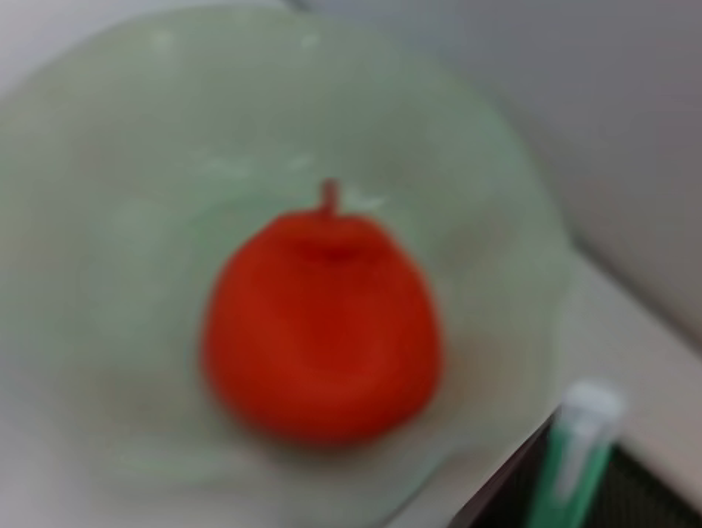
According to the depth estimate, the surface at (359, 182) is 398 mm from the camera.
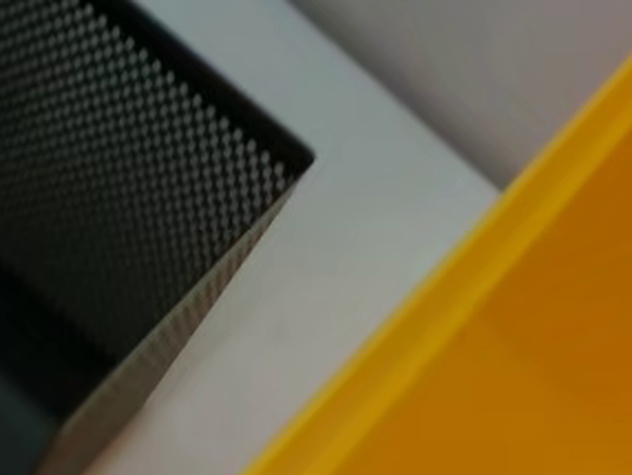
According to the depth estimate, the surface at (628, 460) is 357 mm from the camera.
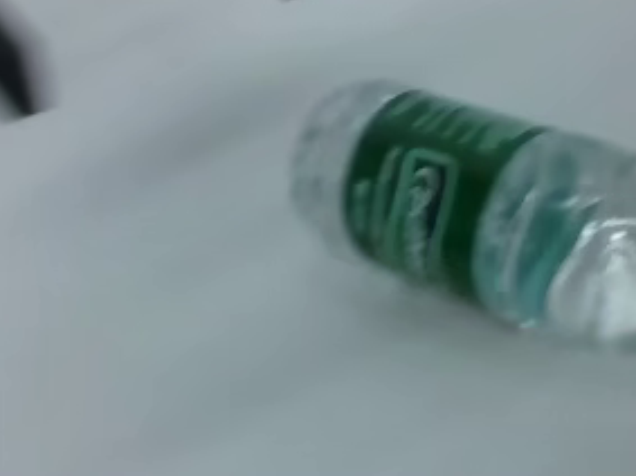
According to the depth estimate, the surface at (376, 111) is 428 mm from the camera.
